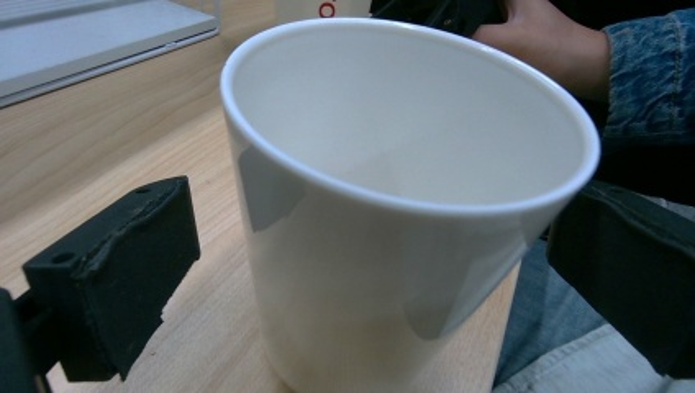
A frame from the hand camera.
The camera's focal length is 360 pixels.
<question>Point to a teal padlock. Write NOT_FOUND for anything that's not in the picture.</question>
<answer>NOT_FOUND</answer>
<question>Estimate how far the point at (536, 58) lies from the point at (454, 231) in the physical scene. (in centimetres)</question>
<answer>28.8 cm</answer>
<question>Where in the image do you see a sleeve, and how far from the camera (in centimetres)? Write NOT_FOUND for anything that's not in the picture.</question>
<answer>(648, 74), 27.3 cm</answer>
